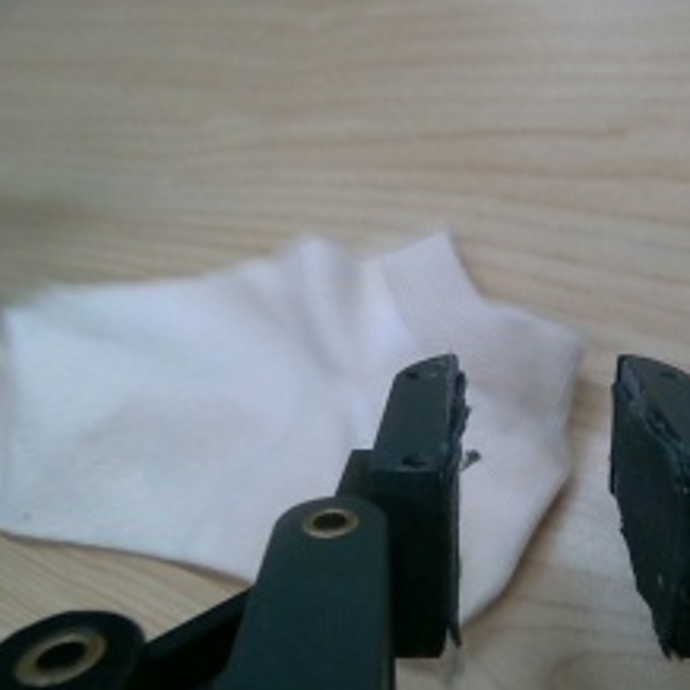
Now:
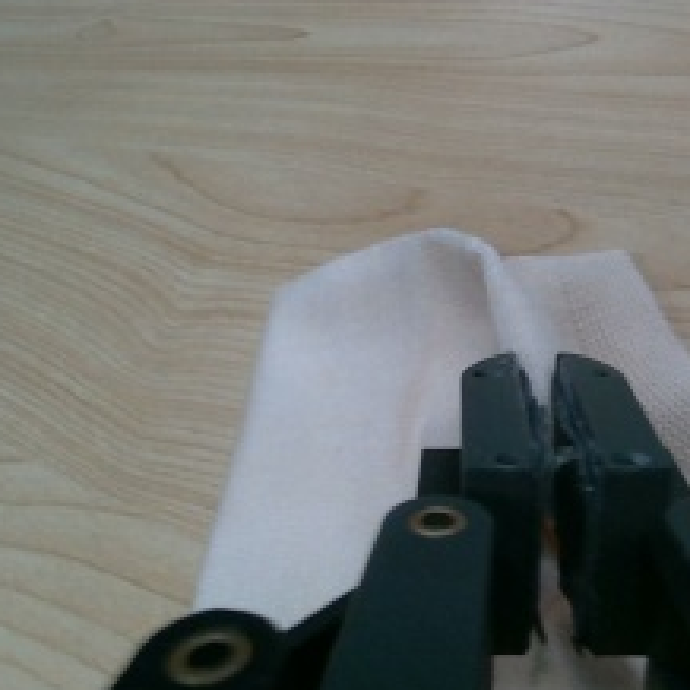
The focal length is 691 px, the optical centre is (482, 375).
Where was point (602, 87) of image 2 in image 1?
out of view
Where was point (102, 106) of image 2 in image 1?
out of view
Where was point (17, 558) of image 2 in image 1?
[223, 157]
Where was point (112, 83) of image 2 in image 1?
out of view
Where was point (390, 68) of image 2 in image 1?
out of view
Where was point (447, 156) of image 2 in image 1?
out of view
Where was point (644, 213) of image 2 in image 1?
out of view
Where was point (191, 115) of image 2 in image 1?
out of view
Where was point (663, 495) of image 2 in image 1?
on the gripper
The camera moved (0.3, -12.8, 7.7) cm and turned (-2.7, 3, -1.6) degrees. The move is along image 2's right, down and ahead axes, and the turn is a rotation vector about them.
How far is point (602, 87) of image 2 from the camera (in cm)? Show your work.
Match in image 1: out of view, so can't triangulate
Depth by eye ≈ 17.2 cm
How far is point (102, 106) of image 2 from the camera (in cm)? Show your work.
Match in image 1: out of view, so can't triangulate
Depth by eye ≈ 23.3 cm
